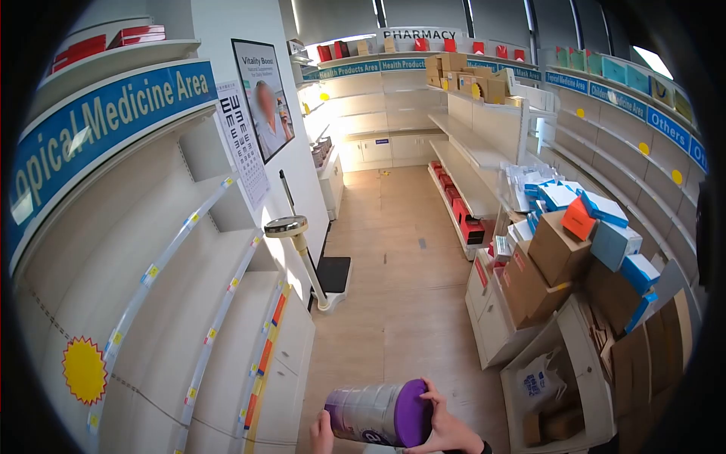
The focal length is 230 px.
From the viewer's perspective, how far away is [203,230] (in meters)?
1.007

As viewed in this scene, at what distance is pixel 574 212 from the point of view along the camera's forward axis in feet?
1.622

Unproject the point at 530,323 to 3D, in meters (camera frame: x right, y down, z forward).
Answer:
(0.722, 0.386, 0.736)

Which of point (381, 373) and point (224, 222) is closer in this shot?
point (224, 222)

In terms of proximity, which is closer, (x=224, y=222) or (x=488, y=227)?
(x=224, y=222)

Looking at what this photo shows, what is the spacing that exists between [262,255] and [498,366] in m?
1.676

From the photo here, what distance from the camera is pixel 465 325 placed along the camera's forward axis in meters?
1.602

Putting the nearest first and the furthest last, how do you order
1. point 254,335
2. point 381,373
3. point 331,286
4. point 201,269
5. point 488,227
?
point 201,269, point 254,335, point 381,373, point 331,286, point 488,227

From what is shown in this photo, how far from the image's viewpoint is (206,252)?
0.886 meters

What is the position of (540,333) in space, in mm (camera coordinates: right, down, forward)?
(874, 490, 792)

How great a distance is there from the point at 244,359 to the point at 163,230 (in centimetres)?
60.5

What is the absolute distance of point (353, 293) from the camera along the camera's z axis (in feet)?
6.038

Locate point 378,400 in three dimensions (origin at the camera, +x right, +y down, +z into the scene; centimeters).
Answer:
(2.8, 26.4, 29.5)

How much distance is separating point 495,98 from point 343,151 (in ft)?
8.530

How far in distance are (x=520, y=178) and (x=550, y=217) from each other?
0.792 m

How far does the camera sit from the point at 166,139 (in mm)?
661

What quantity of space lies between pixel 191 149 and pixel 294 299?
3.200ft

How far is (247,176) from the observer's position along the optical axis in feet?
3.480

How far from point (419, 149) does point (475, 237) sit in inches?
91.51

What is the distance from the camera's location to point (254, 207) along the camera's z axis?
3.661 ft

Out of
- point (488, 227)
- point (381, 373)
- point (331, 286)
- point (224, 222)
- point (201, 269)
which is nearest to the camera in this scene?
point (201, 269)

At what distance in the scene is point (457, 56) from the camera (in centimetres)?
159.4

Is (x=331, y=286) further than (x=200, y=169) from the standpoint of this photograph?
Yes
